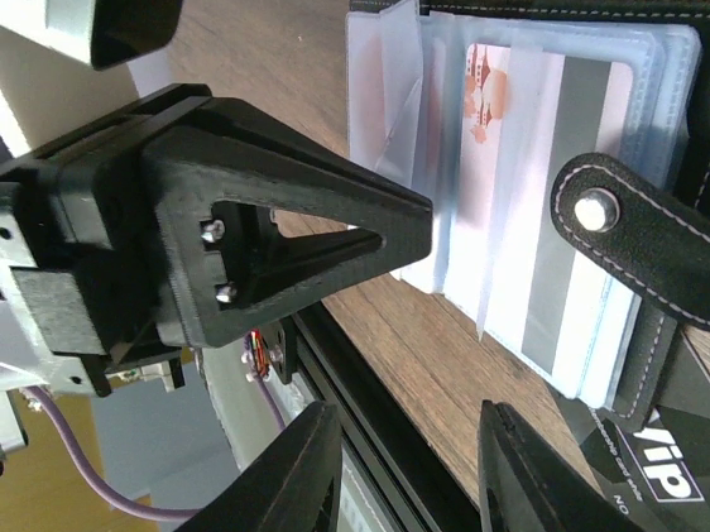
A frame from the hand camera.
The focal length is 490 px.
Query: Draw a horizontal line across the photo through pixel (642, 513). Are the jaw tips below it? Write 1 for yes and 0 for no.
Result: 0
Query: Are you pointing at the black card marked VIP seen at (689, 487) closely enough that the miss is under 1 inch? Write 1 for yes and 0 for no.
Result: 0
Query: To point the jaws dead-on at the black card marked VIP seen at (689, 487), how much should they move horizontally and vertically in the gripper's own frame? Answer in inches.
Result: 2.9 inches right and 1.5 inches down
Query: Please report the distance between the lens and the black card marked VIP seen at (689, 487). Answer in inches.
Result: 5.0 inches
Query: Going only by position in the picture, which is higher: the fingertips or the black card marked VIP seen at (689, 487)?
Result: the fingertips
